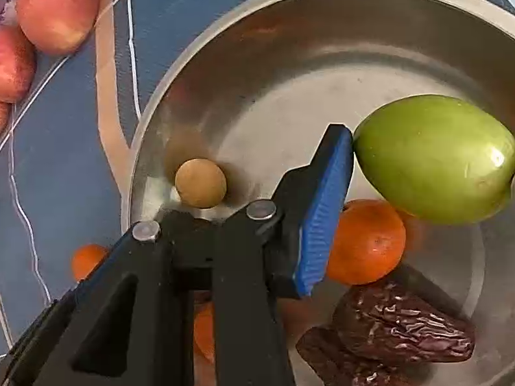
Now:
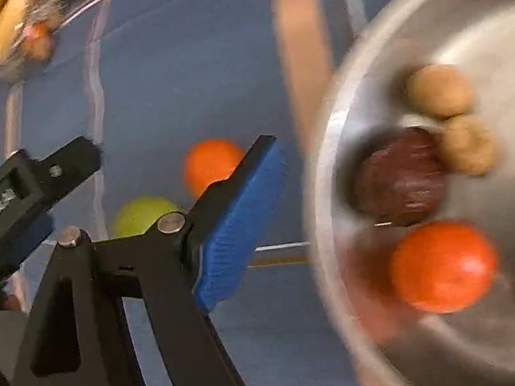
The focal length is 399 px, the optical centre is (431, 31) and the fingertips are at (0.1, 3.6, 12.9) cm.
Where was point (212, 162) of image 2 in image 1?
[85, 264]
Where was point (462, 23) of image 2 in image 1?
[220, 111]
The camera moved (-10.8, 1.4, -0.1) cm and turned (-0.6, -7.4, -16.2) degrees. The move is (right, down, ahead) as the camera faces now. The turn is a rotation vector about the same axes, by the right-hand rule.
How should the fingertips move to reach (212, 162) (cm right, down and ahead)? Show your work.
In image 1: (85, 264)
Lens distortion: too large to triangulate
Depth by eye ~ 16.3 cm
Right of the camera ~ -10.5 cm
Down from the camera ~ 6.3 cm
Offset = (right, down, depth) - fingertips = (-10.5, 6.3, 16.3) - (0.1, 3.6, 12.9) = (-10.6, 2.7, 3.4) cm
Would closing now pinch that exact spot? no
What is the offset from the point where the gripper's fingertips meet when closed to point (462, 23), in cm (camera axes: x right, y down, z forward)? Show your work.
In image 1: (220, 111)
Lens distortion: too large to triangulate
Depth by eye ~ 18.3 cm
Right of the camera = (x - centre x) * depth / focal length = (462 - 431) * 18.3 / 399 = 1.4 cm
Down from the camera = (y - centre y) * depth / focal length = (23 - 31) * 18.3 / 399 = -0.4 cm
Offset = (right, down, depth) - fingertips = (1.4, -0.4, 18.3) - (0.1, 3.6, 12.9) = (1.3, -4.0, 5.4) cm
Would closing now pinch that exact spot? no
